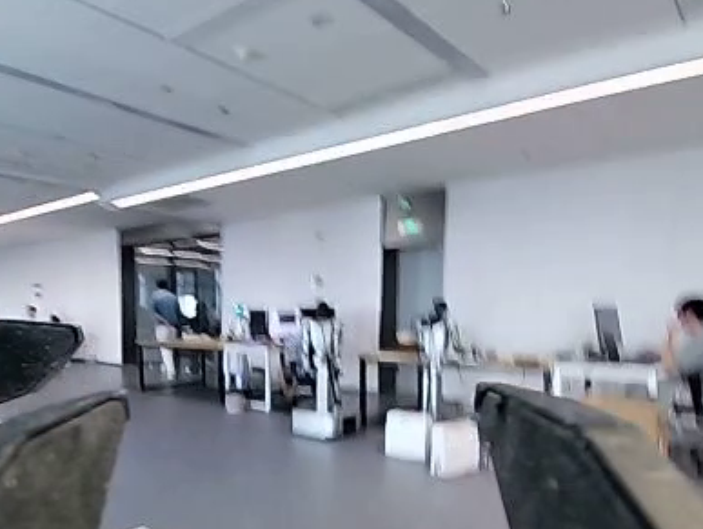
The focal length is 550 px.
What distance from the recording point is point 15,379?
157 mm

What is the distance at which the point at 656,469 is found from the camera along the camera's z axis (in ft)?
0.213

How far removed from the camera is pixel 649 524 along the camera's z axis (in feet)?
0.191

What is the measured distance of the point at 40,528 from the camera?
0.210 feet

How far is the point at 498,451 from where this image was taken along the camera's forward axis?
0.288 ft

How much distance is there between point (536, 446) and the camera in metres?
0.075
